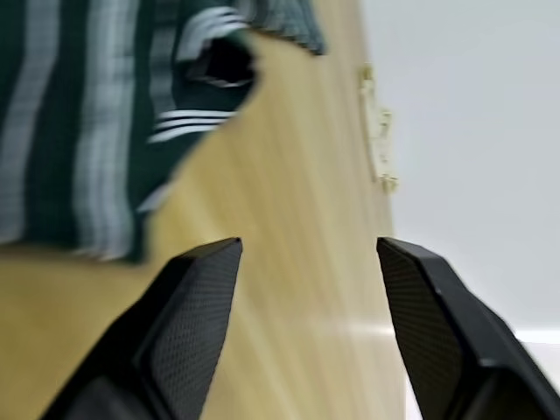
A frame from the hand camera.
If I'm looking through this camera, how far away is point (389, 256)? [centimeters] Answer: 8.7 centimeters
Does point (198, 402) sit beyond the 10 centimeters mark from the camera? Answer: no
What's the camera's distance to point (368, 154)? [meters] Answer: 0.582 meters
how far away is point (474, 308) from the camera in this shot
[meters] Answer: 0.059 meters
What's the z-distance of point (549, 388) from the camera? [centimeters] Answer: 4.5 centimeters
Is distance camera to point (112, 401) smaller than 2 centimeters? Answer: no
